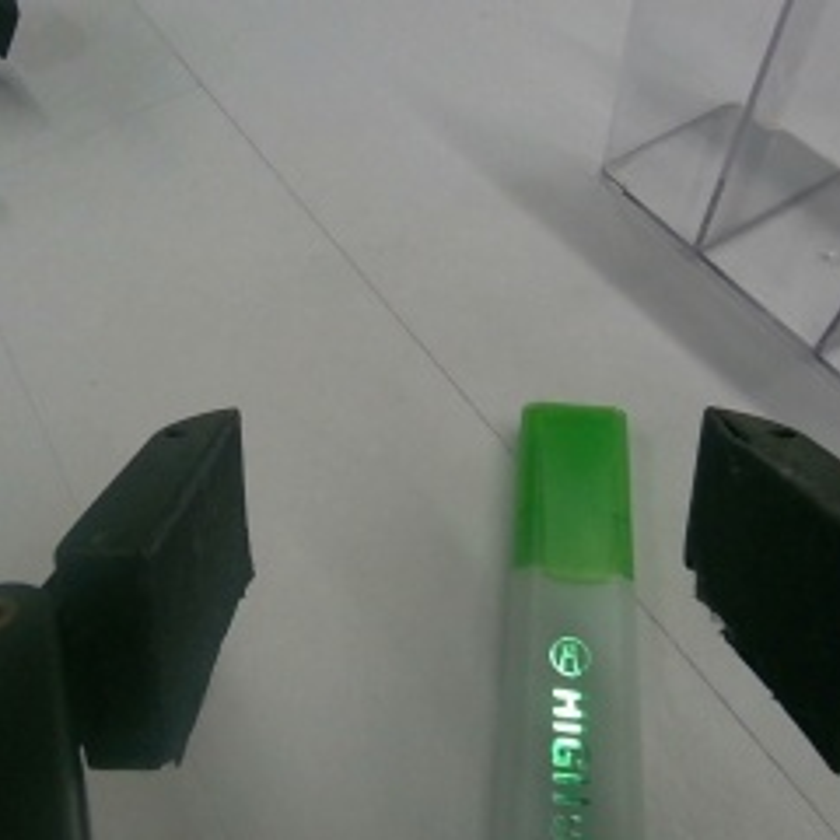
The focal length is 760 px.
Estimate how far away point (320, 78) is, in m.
0.258
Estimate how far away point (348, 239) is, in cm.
21.7
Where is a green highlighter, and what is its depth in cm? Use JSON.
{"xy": [568, 796], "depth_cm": 12.7}
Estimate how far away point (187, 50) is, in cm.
27.1
